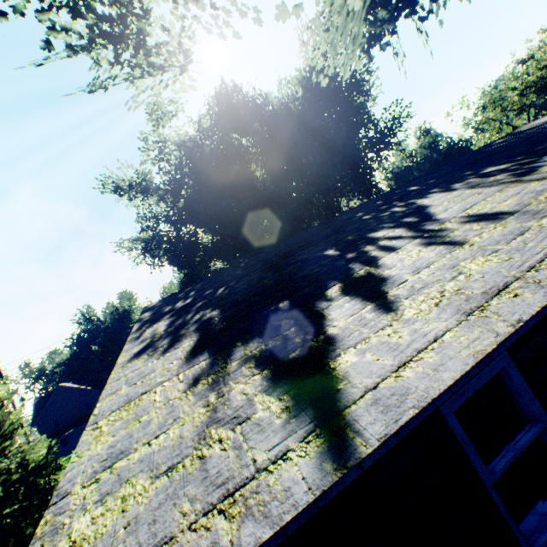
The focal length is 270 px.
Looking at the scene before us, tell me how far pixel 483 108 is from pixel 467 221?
196 ft

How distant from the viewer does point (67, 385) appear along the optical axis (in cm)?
5031

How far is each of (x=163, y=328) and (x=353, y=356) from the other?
334 cm

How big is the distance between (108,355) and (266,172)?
6005 centimetres

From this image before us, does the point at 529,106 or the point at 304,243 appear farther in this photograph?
the point at 529,106

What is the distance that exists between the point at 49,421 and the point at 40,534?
215ft

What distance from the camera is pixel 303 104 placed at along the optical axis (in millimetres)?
19641

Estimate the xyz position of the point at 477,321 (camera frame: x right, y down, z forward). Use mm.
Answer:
(1111, 263, 1491)

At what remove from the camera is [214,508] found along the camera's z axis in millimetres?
1093

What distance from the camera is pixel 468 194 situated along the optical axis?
14.2 feet

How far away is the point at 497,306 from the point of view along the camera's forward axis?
1.54 metres

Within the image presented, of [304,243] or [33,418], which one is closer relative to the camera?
[304,243]

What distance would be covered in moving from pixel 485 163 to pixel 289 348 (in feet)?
24.4

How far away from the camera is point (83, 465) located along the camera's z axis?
172cm

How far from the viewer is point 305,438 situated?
1.23 m

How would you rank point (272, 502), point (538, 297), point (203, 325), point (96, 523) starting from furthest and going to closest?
point (203, 325), point (538, 297), point (96, 523), point (272, 502)

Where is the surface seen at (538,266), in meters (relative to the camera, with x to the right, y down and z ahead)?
(1.69, -0.05, 1.75)

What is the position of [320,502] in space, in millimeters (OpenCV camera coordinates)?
(187, 903, 1080)

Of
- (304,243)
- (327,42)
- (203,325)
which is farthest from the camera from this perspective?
(327,42)

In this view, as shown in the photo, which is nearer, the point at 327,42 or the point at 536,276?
the point at 536,276

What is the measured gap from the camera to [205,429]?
1.57 m

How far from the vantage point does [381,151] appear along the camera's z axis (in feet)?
66.4

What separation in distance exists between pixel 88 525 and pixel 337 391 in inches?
51.9
